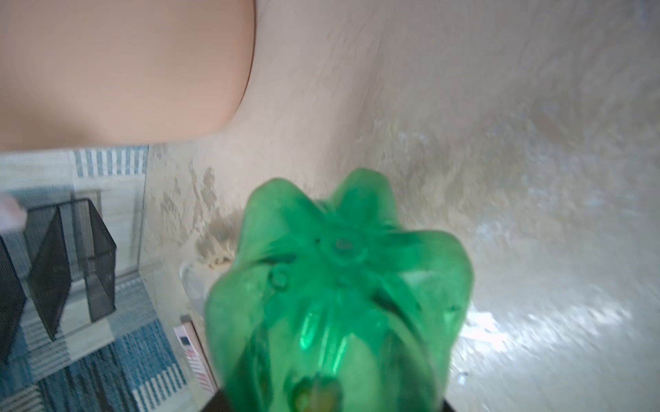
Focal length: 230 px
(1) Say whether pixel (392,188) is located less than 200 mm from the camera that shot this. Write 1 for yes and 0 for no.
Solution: 1
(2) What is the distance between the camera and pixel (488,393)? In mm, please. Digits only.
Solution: 147
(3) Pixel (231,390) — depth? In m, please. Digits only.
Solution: 0.06
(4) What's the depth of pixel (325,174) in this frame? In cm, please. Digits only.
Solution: 19
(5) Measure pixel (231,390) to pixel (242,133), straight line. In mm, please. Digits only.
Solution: 230
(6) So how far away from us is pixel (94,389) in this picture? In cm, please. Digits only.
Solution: 59
